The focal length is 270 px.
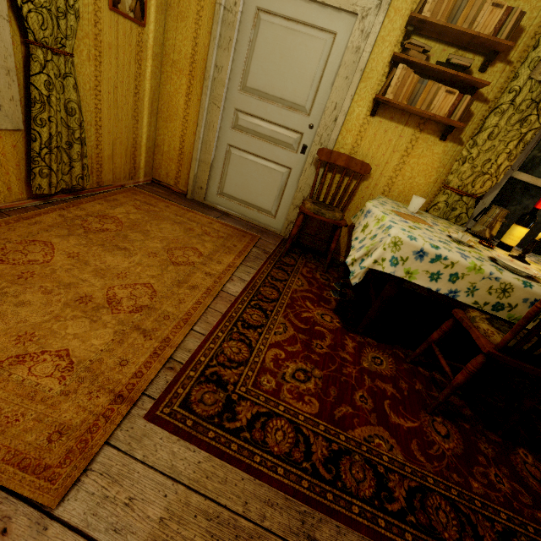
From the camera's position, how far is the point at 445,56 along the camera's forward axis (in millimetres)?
2301

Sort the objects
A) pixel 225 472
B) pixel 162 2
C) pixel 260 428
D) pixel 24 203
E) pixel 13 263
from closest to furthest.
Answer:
pixel 225 472
pixel 260 428
pixel 13 263
pixel 24 203
pixel 162 2

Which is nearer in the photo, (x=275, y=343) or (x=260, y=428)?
(x=260, y=428)

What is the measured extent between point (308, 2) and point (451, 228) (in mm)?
2399

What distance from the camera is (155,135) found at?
3.31 meters

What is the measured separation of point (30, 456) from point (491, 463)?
7.13 feet

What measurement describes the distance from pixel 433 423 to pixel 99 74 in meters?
3.67

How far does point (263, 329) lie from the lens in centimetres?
185

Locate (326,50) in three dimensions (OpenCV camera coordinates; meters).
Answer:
(0.53, -2.08, 2.56)

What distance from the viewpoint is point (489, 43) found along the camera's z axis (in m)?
2.06

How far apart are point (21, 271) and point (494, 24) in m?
3.64

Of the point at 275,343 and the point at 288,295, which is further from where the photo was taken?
the point at 288,295

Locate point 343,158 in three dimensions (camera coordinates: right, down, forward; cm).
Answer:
(73, -112, 270)

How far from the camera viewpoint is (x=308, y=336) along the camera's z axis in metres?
1.93

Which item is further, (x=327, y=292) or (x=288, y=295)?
(x=327, y=292)

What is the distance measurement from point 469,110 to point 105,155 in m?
3.47

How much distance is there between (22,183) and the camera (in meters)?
2.14

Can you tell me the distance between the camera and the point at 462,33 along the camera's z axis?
80.7 inches

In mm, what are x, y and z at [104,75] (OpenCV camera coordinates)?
(-1478, -1733, 2406)

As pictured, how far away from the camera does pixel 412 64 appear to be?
2.26 metres

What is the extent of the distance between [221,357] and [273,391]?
34 cm

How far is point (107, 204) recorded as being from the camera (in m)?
2.65

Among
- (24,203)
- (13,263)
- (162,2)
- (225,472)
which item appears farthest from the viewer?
(162,2)
